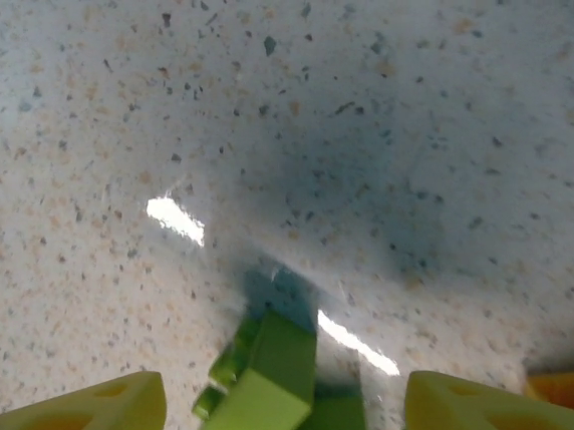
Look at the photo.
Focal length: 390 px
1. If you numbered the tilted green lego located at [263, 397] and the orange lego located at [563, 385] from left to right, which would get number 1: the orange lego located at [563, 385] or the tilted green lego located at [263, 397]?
The tilted green lego
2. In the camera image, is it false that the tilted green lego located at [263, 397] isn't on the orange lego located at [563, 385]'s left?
Yes
